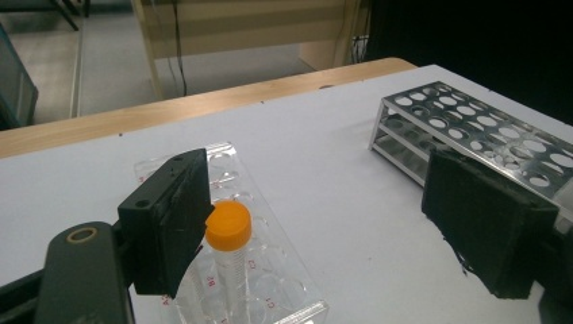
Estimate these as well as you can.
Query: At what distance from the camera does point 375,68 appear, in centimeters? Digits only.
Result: 61.8
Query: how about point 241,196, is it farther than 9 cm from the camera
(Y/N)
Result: Y
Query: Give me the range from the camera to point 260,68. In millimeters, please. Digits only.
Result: 2148
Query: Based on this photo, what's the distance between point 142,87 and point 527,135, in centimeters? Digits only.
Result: 208.4
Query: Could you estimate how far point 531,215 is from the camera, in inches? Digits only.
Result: 2.6
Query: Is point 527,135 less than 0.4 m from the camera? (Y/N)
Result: Y
